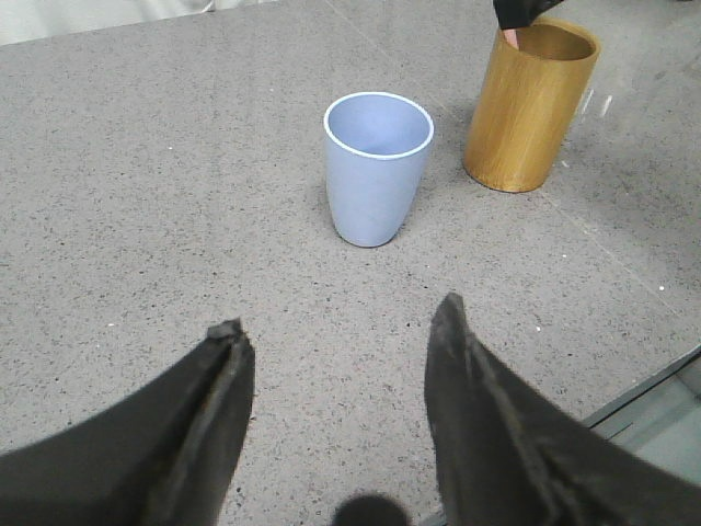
- estimated depth of pixel (459, 305) (cm): 11.5
- pixel (623, 301) depth from viewpoint (cm): 42.1
- pixel (328, 374) depth (cm): 36.2
